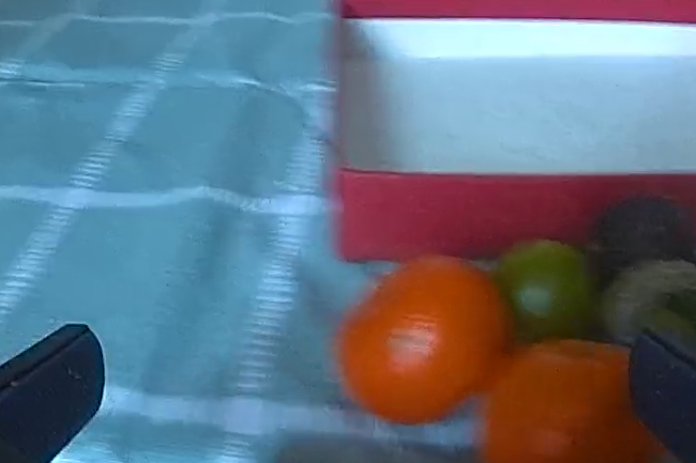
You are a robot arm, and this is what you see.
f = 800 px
<question>Going from the orange @ x=433, y=327 to the shallow red box @ x=493, y=120, what are the camera-frame left/right, up/down and forward/back distances?
1: left 40 mm, down 50 mm, forward 171 mm
2: right 40 mm, up 50 mm, forward 171 mm
3: right 40 mm, down 50 mm, forward 171 mm
4: left 40 mm, up 50 mm, forward 171 mm</question>
<answer>2</answer>
<question>Is the orange @ x=433, y=327 narrow enough to fit between gripper fingers opened all the way to 30 mm?
1: No
2: Yes</question>
<answer>1</answer>
